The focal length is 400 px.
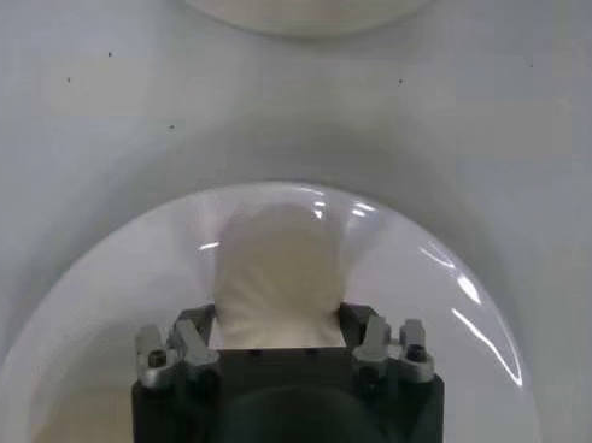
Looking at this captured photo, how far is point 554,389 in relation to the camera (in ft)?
0.912

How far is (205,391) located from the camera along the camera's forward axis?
0.140 meters

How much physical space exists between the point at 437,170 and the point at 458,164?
1.6 cm

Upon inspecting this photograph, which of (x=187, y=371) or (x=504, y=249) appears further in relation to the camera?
(x=504, y=249)

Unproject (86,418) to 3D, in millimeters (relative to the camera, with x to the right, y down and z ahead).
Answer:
(-117, 110, 210)

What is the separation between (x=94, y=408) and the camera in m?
0.214

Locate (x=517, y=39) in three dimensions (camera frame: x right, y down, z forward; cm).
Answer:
(15.5, -12.8, 29.1)

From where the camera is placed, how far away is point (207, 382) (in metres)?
0.143

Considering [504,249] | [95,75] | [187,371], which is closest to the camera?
[187,371]

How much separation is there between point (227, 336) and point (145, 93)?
16.0 cm

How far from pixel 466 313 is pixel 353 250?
0.267ft

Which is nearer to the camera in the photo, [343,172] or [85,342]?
[85,342]

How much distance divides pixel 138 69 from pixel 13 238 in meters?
0.130

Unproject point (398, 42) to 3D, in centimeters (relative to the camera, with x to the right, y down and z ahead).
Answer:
(6.9, -12.1, 27.6)

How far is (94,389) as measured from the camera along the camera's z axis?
8.77 inches

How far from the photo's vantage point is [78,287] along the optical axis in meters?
0.213

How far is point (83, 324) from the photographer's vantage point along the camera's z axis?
219 mm

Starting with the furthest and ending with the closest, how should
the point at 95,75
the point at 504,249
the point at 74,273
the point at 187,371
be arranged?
the point at 504,249
the point at 95,75
the point at 74,273
the point at 187,371

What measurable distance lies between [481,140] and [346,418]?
0.223 meters

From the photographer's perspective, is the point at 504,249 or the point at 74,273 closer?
the point at 74,273

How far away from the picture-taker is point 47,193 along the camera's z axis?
0.232 m

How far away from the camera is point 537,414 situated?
0.834 ft

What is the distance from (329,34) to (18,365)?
27.3cm
